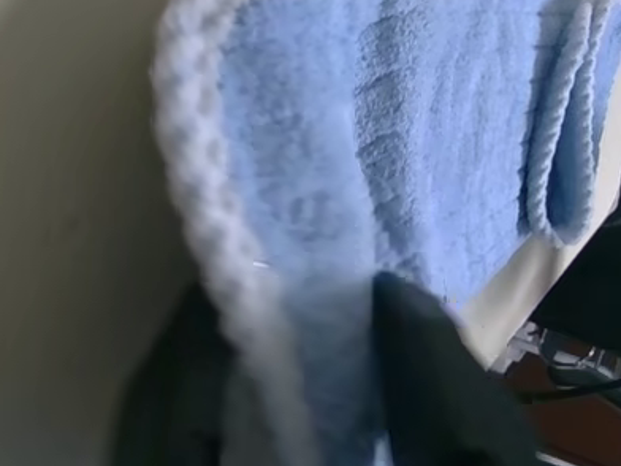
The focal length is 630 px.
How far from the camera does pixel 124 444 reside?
81 mm

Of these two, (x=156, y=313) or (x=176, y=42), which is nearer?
(x=176, y=42)

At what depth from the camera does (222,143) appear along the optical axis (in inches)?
4.06

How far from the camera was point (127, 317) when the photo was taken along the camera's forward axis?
127 mm

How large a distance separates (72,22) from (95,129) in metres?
0.019

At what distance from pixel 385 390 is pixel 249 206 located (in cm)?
4.0

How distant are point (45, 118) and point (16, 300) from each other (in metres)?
0.032

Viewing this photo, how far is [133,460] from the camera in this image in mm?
78

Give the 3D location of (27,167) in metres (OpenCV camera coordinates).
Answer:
(-0.047, -0.011, 0.101)

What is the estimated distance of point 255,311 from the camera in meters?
0.103

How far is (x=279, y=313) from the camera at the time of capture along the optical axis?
0.107m

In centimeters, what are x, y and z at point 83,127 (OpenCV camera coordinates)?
(-4.0, -1.9, 10.8)

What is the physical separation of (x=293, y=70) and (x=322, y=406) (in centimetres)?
6.0

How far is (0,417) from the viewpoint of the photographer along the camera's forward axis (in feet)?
0.350

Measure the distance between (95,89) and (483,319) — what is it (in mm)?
281

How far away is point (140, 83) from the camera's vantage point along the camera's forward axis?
0.116 m

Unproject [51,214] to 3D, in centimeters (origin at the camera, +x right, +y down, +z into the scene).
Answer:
(-4.6, -0.3, 10.7)

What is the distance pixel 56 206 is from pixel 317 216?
0.047 metres

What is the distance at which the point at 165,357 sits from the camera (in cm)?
9.6
